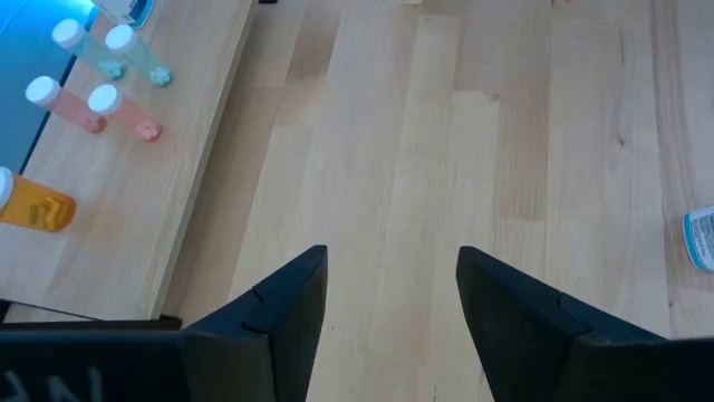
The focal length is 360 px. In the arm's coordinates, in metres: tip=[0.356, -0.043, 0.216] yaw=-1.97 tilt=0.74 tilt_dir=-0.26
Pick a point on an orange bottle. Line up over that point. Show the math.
Orange bottle: pixel (38, 208)
Spot straight below the gripper: (405, 322)
Offset right in the image ≈ -0.322 m
Offset up in the image ≈ 0.095 m
Image right, in the arm's axes = (cos(yaw), sin(yaw)) = (cos(-1.97), sin(-1.97)) = (-0.389, -0.921)
Image up, in the arm's axes = (-sin(yaw), cos(yaw)) = (0.921, -0.389)
Move = offset right × image right + offset up × image up = -0.322 × (-0.389, -0.921) + 0.095 × (0.921, -0.389) = (0.213, 0.260) m
New position = tip + move = (0.356, -0.043) + (0.213, 0.260) = (0.569, 0.217) m
Distance to move = √(0.213² + 0.260²) = 0.336 m
Lined up before the move (within 0.02 m)? 0.336 ≥ 0.02, so no
